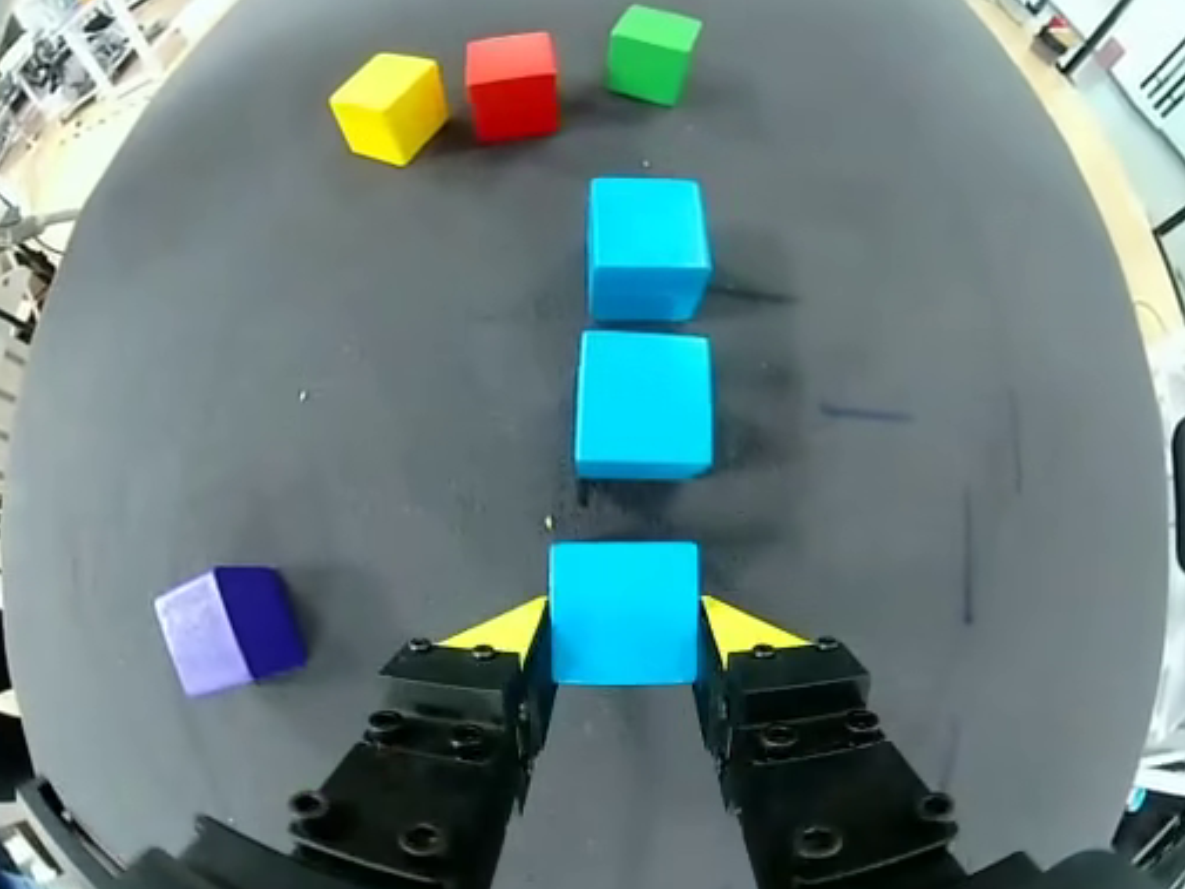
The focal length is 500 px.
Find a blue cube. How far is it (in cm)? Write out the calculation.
Pixel: (651, 247)
Edges: (587, 249), (707, 249)
Span in the image = 707 - 587 = 120 px
Actual span ≈ 3.0 cm
Depth = focal length · actual span / span in the image = 500 · 3.0 / 120 = 12.5 cm
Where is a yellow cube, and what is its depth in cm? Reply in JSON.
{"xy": [388, 106], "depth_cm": 12.3}
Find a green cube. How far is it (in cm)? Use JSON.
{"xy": [651, 55], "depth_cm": 14.7}
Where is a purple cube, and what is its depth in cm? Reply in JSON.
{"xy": [242, 629], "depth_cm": 8.5}
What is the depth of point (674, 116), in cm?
16.9
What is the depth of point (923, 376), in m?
0.154
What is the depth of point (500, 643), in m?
0.078
